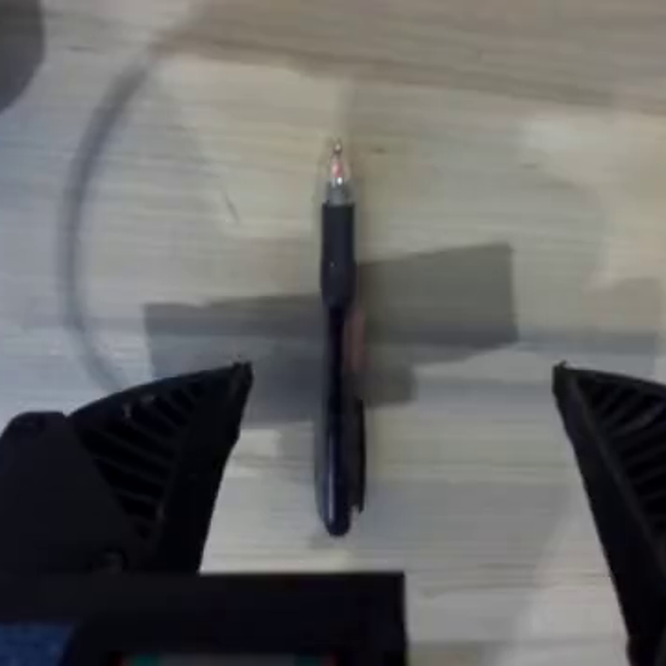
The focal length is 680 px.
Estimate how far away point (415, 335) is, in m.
0.247
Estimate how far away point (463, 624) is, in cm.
29.9
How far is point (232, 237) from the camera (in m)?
0.225
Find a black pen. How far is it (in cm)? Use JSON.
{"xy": [341, 433], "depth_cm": 24.7}
